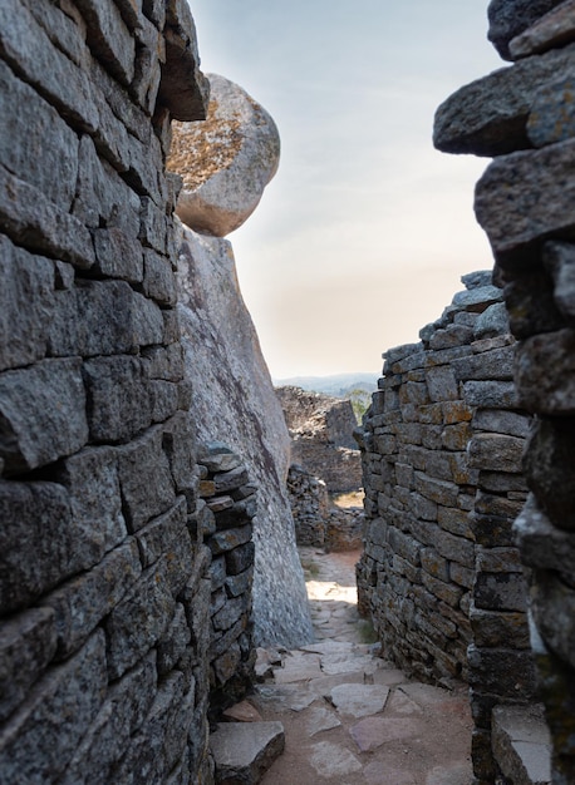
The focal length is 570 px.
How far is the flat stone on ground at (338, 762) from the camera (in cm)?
397.9
